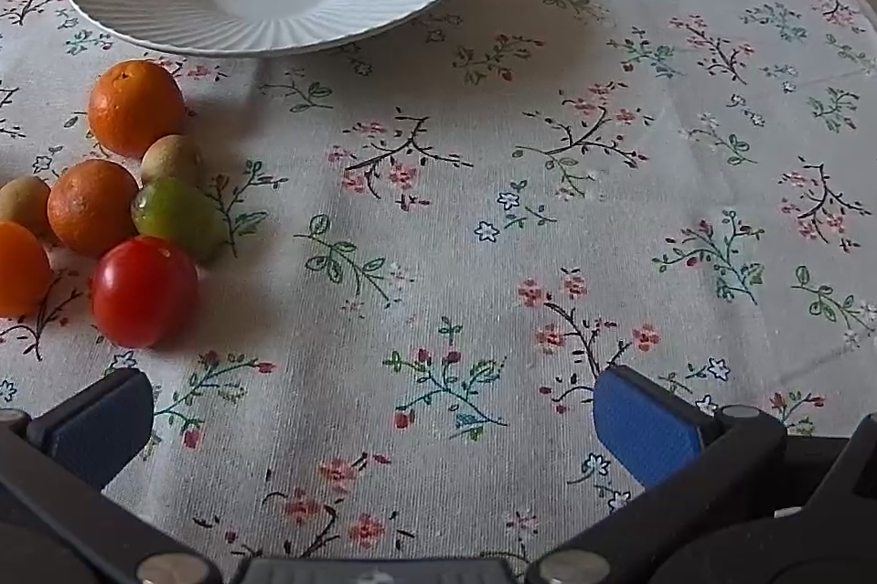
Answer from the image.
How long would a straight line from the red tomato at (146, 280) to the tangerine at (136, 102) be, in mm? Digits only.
86
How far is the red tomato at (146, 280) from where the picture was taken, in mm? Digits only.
206
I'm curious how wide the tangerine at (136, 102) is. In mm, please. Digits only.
40
